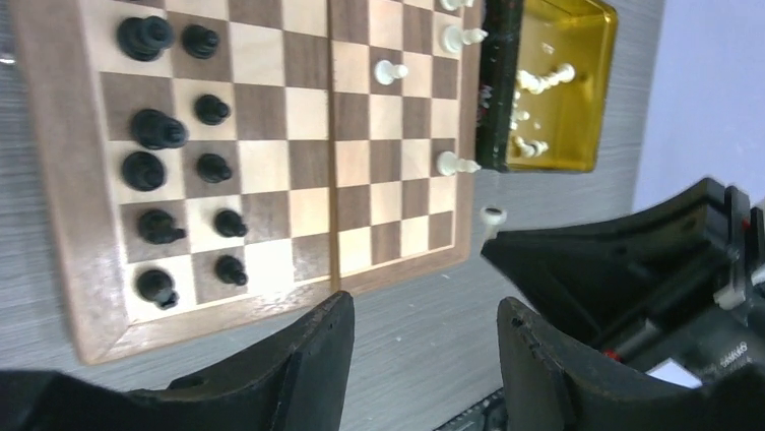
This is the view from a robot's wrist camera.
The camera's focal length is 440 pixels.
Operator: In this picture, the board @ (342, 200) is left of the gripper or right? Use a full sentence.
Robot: In the photo, the board @ (342, 200) is found to the left of the gripper.
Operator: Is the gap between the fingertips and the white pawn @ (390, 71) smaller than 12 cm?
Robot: nope
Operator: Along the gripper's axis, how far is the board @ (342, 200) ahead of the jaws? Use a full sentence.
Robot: The forward offset of the board @ (342, 200) from the gripper's fingertips along the gripper's pointing direction is 13.5 cm.
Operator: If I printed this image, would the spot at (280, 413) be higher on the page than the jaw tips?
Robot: Nope.
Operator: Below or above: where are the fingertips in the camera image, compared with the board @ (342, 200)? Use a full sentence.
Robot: In the camera image, the fingertips are below the board @ (342, 200).
